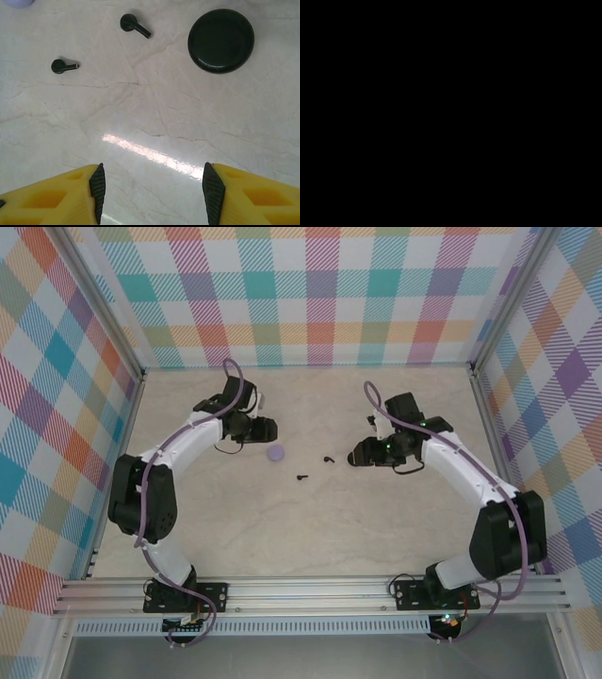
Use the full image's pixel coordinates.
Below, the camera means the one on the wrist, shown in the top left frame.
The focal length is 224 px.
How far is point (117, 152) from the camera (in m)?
0.24
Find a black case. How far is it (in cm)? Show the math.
Position in the image: (221, 40)
Endpoints: (188, 40), (254, 40)
Size in the image = 254 - 188 = 66 px
Physical size: about 4.8 cm
Depth = focal length * physical size / size in the image = 224 * 4.8 / 66 = 16.3 cm
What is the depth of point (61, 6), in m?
0.24
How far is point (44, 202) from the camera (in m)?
0.07
